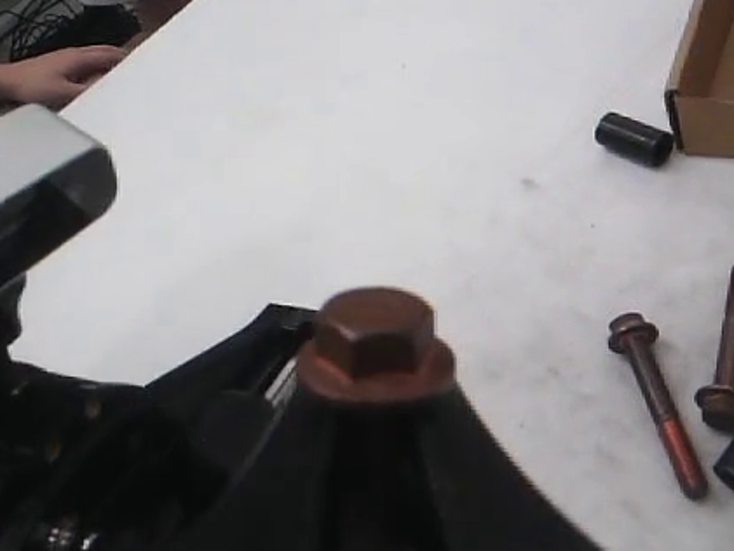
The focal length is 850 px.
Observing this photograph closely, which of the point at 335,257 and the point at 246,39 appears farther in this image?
the point at 246,39

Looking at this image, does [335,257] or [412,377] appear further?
[335,257]

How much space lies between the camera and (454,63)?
0.52 meters

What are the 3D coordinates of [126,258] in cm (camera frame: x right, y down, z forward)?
(-14.7, -1.0, 52.5)

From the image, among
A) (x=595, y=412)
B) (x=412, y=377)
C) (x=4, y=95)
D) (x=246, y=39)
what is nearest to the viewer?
(x=412, y=377)

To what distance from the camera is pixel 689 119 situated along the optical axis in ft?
1.27

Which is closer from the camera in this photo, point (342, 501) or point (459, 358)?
point (342, 501)

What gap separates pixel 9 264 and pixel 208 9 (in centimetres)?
55.6

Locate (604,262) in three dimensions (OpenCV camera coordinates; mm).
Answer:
(107, -6, 386)

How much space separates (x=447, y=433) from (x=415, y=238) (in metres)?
0.34

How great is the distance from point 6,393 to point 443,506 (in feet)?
0.46

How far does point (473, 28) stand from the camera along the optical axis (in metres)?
0.53

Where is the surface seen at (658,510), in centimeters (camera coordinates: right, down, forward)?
(10.3, 8.3, 31.4)

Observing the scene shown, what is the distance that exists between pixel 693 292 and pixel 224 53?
0.41 m

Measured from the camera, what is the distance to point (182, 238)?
1.694 ft

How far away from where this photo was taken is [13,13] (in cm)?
278.5

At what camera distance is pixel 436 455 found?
0.315ft

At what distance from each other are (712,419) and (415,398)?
0.25 meters

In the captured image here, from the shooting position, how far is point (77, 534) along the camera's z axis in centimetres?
17.7

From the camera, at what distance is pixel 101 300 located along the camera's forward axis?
509 mm

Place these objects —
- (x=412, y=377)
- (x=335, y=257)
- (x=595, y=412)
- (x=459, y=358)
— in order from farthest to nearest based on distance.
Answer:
(x=335, y=257)
(x=459, y=358)
(x=595, y=412)
(x=412, y=377)

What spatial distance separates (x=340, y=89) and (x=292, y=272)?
0.488ft

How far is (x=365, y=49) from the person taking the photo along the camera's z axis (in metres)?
0.57
